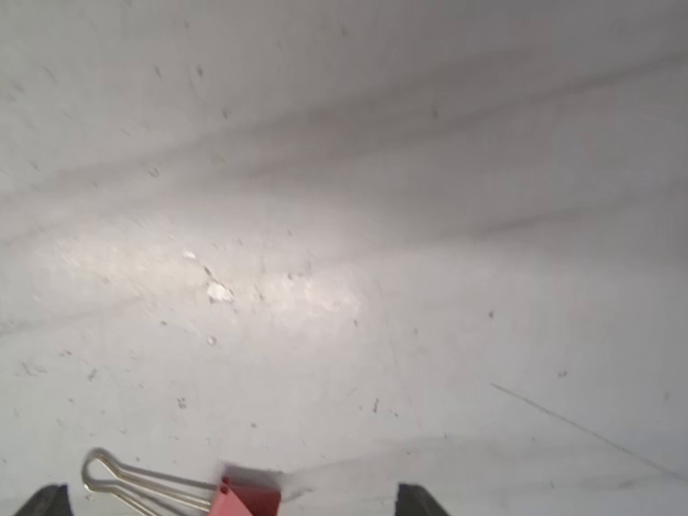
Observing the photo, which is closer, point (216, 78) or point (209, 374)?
point (216, 78)

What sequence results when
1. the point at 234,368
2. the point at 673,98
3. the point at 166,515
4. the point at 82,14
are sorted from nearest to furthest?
the point at 82,14 < the point at 673,98 < the point at 234,368 < the point at 166,515

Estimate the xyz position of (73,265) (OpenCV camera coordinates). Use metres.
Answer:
(-0.090, 0.002, 0.136)

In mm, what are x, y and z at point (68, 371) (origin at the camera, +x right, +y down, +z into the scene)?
(-103, 40, 151)

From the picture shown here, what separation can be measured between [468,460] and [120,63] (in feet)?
0.546

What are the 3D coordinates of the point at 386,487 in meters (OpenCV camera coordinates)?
(0.013, 0.080, 0.179)

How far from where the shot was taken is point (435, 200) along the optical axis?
0.454 feet

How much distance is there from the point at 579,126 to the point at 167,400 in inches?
5.88

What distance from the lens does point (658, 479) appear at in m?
0.181

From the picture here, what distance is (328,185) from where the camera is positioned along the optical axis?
13.4 centimetres

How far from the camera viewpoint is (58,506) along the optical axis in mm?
78

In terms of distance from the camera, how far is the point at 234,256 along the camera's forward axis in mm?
140

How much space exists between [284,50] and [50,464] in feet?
0.577

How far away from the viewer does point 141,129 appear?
122 millimetres

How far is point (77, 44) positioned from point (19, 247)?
6.6cm

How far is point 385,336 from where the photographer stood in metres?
0.154

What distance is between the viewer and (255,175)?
131 millimetres

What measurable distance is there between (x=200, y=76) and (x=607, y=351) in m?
0.143

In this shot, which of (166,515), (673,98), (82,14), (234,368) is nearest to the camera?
(82,14)

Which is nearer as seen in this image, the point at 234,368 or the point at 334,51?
the point at 334,51

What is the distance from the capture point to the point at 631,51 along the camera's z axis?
12.8 cm

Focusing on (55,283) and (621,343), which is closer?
(55,283)

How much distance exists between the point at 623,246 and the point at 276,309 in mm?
98
